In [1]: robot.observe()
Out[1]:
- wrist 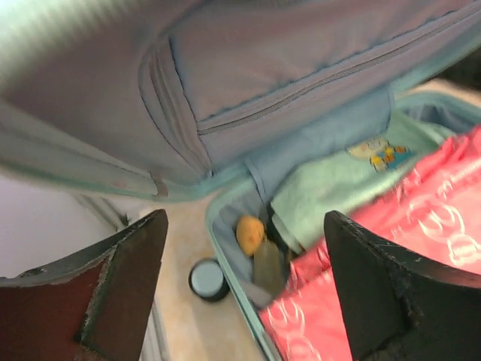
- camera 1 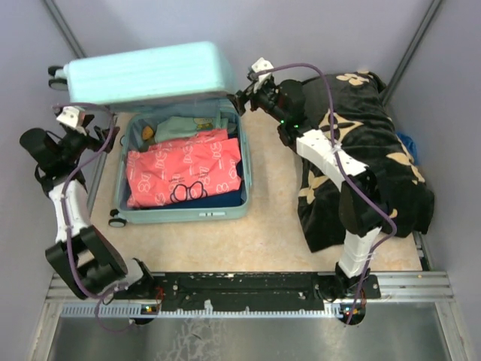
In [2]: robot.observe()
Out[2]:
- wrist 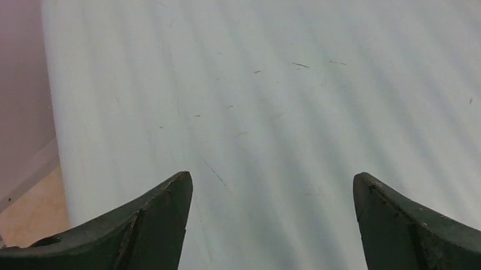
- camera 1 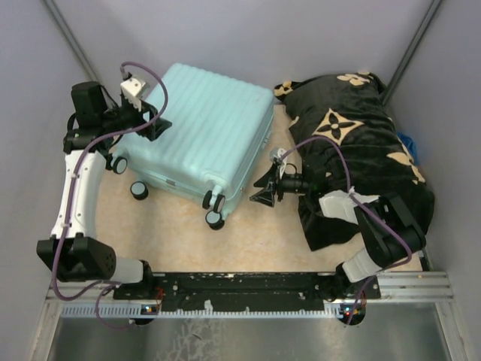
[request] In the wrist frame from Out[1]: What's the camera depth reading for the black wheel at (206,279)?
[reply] Measured from the camera, the black wheel at (206,279) is 42.5 centimeters away.
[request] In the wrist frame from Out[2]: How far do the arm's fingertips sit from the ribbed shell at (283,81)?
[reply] Straight-line range from the fingertips to the ribbed shell at (283,81): 13.0 centimeters.
